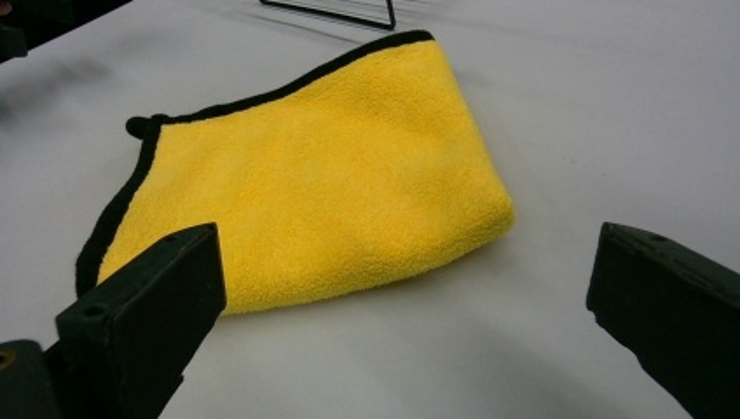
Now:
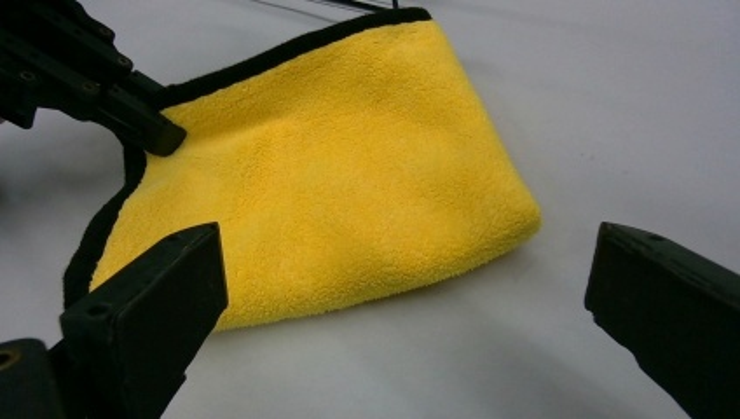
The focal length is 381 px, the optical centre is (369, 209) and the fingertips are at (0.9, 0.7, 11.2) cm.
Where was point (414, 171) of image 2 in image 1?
[401, 172]
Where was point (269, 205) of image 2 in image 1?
[267, 199]
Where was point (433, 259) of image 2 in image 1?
[411, 249]
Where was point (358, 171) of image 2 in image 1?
[350, 171]
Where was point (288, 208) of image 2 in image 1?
[284, 203]
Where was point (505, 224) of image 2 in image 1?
[478, 215]
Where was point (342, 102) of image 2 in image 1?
[345, 115]
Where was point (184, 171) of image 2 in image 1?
[190, 168]
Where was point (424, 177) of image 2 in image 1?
[410, 176]
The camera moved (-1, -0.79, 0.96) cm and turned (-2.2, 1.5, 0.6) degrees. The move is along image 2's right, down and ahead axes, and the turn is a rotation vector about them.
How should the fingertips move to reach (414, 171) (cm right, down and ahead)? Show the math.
Match in image 1: (401, 172)
Lens distortion: small
Without the rotation = (401, 172) rotated by (2.2, -1.5, -0.6) degrees = (391, 157)
Parallax in x = 391 - 414 = -23 px
Pixels from centre = 391 - 369 = 22 px
Depth = (focal length * move right - pixels from centre * move ahead) / parallax = (381 * (-1) - 22 * 0.96) / (-23) = (-381 - 21.12) / (-23) = -402.12 / (-23) = 17.5 cm
Right of the camera = (x - centre x) * depth / focal length = (414 - 369) * 17.5 / 381 = 2.1 cm
Down from the camera = (y - centre y) * depth / focal length = (171 - 209) * 17.5 / 381 = -1.7 cm
From the fingertips = (right, down, depth) - fingertips = (2.1, -1.7, 17.5) - (0.9, 0.7, 11.2) = (1.2, -2.4, 6.3) cm
Would closing now pinch that exact spot? no
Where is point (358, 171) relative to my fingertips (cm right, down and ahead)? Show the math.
Match in image 1: (350, 171)
Lens distortion: small
Without the rotation = (350, 171) rotated by (2.2, -1.5, -0.6) degrees = (339, 156)
Parallax in x = 339 - 358 = -19 px
Pixels from centre = 339 - 369 = -30 px
Depth = (focal length * move right - pixels from centre * move ahead) / parallax = (381 * (-1) - (-30) * 0.96) / (-19) = (-381 - (-28.8)) / (-19) = -352.2 / (-19) = 18.5 cm
Right of the camera = (x - centre x) * depth / focal length = (358 - 369) * 18.5 / 381 = -0.5 cm
Down from the camera = (y - centre y) * depth / focal length = (171 - 209) * 18.5 / 381 = -1.8 cm
From the fingertips = (right, down, depth) - fingertips = (-0.5, -1.8, 18.5) - (0.9, 0.7, 11.2) = (-1.4, -2.5, 7.3) cm
Would closing now pinch that exact spot? no
